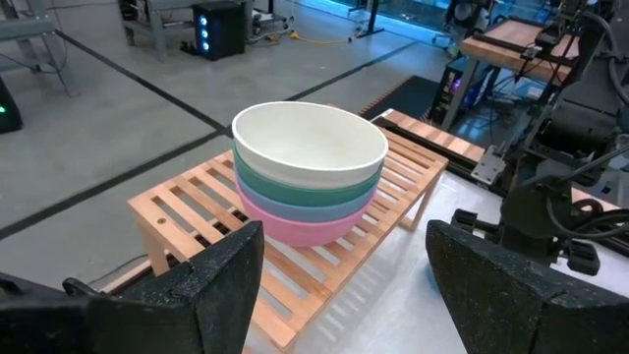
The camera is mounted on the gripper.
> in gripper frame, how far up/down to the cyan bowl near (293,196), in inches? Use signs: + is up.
-1.9
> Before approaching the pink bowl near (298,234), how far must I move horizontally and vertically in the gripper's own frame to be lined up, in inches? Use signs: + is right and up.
[-1.1, -3.7]
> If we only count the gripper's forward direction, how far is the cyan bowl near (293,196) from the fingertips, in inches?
5.9
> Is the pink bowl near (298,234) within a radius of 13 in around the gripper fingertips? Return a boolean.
True
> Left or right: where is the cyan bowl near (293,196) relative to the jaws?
left
